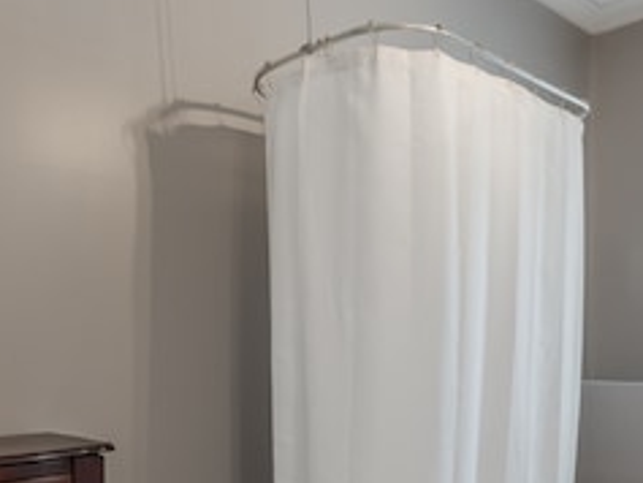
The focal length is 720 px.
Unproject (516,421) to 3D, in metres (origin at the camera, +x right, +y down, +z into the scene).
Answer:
(0.56, 0.52, 1.94)

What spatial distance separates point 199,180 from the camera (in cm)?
221

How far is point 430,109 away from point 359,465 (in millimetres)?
877

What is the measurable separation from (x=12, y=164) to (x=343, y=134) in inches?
31.7

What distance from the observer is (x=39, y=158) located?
6.30 ft

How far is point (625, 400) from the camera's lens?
260 cm

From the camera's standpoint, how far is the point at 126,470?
6.38 ft

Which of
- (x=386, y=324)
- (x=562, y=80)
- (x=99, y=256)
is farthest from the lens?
(x=562, y=80)

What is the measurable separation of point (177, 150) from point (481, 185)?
889 mm

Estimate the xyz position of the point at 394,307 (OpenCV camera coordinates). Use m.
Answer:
(0.18, 0.16, 1.69)

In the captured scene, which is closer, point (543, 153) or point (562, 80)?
point (543, 153)

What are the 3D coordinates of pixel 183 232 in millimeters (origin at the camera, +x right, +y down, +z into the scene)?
(-385, -14, 2159)

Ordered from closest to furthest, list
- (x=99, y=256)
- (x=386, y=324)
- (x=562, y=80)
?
(x=386, y=324) → (x=99, y=256) → (x=562, y=80)

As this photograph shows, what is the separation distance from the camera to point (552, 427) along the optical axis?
206 centimetres

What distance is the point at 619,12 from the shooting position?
11.9 feet

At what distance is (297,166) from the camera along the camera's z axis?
1835 millimetres

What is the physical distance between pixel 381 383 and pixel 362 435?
5.2 inches

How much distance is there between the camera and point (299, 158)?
1.83 meters

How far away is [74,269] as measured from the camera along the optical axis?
1939 millimetres

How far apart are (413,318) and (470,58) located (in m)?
1.70

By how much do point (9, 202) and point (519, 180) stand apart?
1.32 metres

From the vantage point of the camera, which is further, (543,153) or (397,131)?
(543,153)
